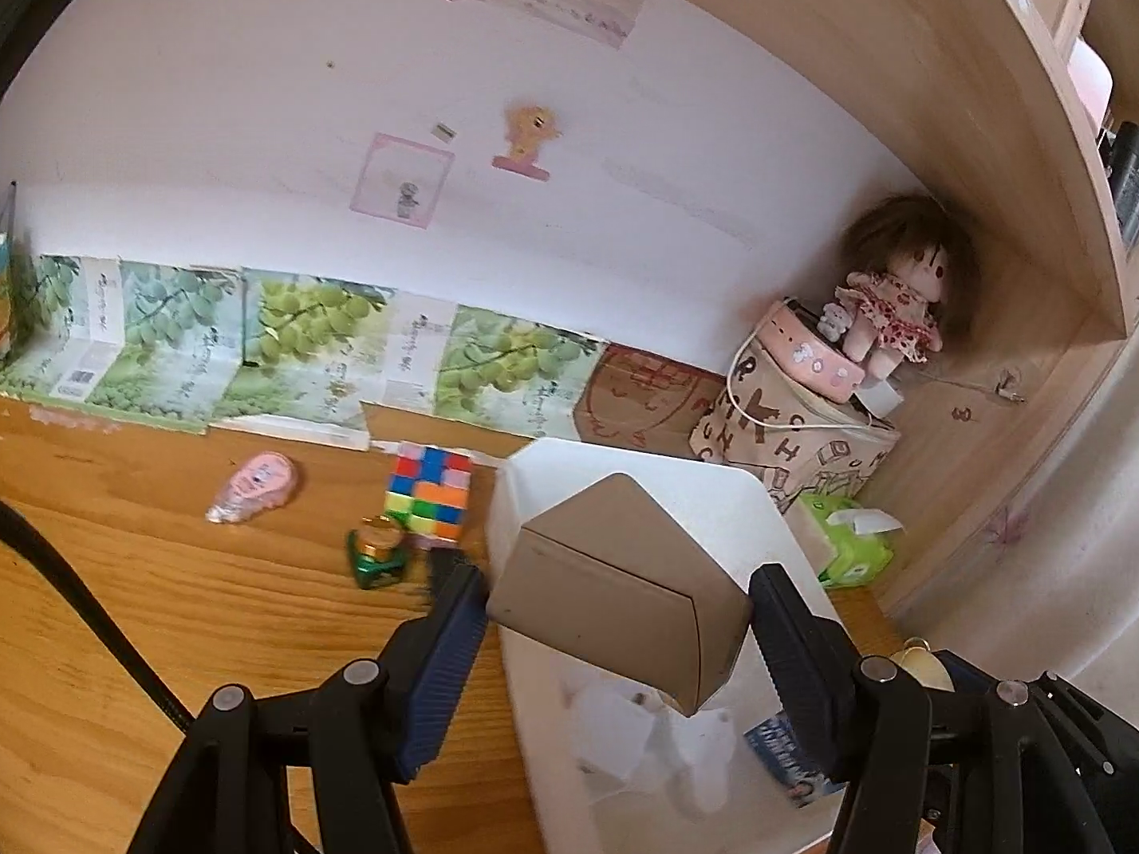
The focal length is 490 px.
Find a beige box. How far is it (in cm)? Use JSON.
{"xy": [606, 581], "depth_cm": 10.5}
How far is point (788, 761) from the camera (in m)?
0.289
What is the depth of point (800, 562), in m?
0.385
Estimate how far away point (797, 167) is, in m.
0.417
